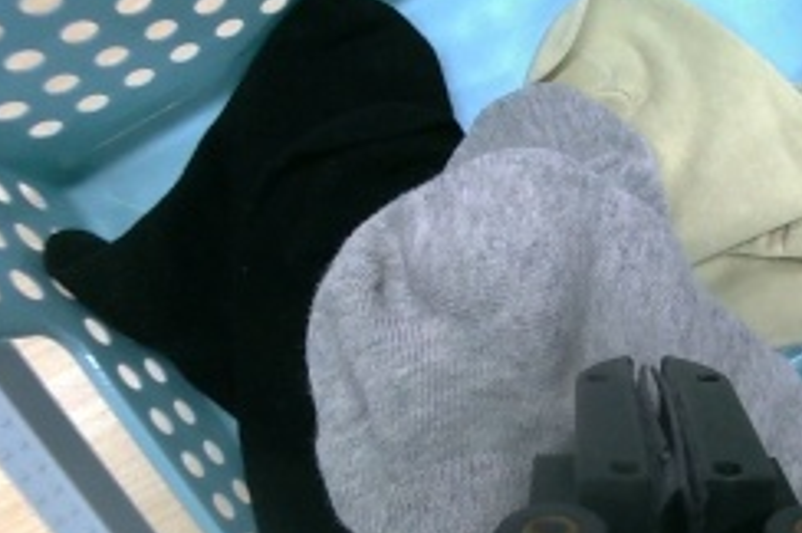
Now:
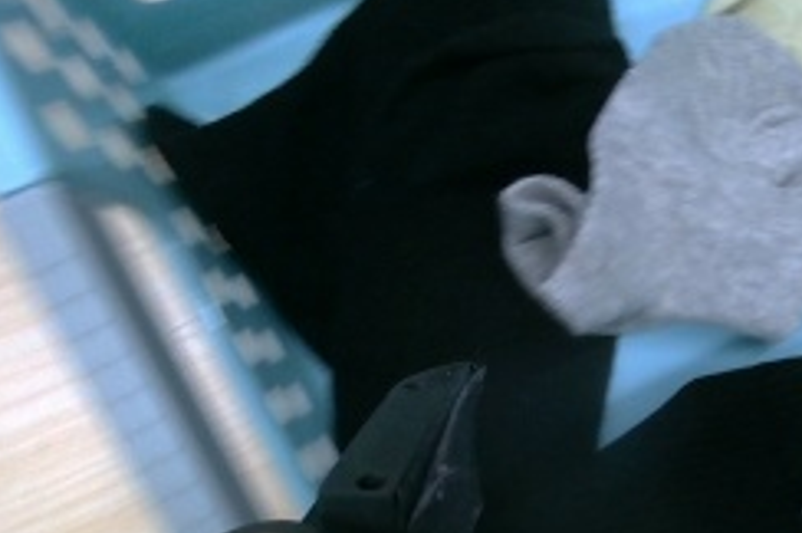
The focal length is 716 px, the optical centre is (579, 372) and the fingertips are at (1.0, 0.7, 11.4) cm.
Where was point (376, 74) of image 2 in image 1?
[244, 175]
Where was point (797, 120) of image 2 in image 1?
[615, 166]
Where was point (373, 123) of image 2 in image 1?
[245, 218]
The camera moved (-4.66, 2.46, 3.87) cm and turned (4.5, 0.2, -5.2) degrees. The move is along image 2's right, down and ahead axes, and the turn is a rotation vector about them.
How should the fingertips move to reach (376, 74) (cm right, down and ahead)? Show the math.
Same point in image 1: (244, 175)
Lens distortion: small
Corrected for the turn = (244, 175) rotated by (-4.5, -0.2, 5.2) degrees = (264, 205)
Shift in y = 205 - 74 = 131 px
Pixels from centre = 205 - 372 = -167 px
Depth = (focal length · move down - pixels from centre · move ahead) / shift = (716 · 2.46 - (-167) · 3.87) / 131 = (1761.36 - (-646.29)) / 131 = 2407.65 / 131 = 18.4 cm
Right of the camera = (x - centre x) · depth / focal length = (376 - 579) · 18.4 / 716 = -5.2 cm
Down from the camera = (y - centre y) · depth / focal length = (74 - 372) · 18.4 / 716 = -7.7 cm
Offset = (right, down, depth) - fingertips = (-5.2, -7.7, 18.4) - (1.0, 0.7, 11.4) = (-6.2, -8.4, 7.0) cm
Is that point where the fingertips would close? no
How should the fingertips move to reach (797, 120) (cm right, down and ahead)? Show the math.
Same point in image 1: (615, 166)
Lens distortion: small
Corrected for the turn = (615, 166) rotated by (-4.5, -0.2, 5.2) degrees = (627, 230)
Shift in x = 627 - 797 = -170 px
Pixels from centre = 627 - 579 = 48 px
Depth = (focal length · move right - pixels from centre · move ahead) / shift = (716 · (-4.66) - 48 · 3.87) / (-170) = (-3336.56 - 185.76) / (-170) = -3522.32 / (-170) = 20.7 cm
Right of the camera = (x - centre x) · depth / focal length = (797 - 579) · 20.7 / 716 = 6.3 cm
Down from the camera = (y - centre y) · depth / focal length = (120 - 372) · 20.7 / 716 = -7.3 cm
Offset = (right, down, depth) - fingertips = (6.3, -7.3, 20.7) - (1.0, 0.7, 11.4) = (5.3, -8.0, 9.3) cm
Is that point where the fingertips would close? no
